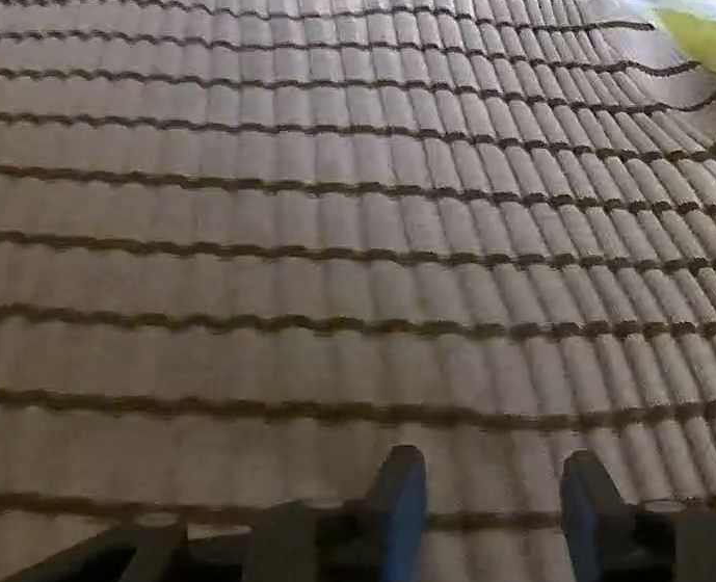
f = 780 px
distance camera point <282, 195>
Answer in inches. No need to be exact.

9 inches, roughly.

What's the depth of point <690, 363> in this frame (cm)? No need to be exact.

Approximately 21 centimeters.

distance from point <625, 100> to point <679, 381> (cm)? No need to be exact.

I'd say 13 centimeters.

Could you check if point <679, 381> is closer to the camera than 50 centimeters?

Yes

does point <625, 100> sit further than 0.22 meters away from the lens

Yes

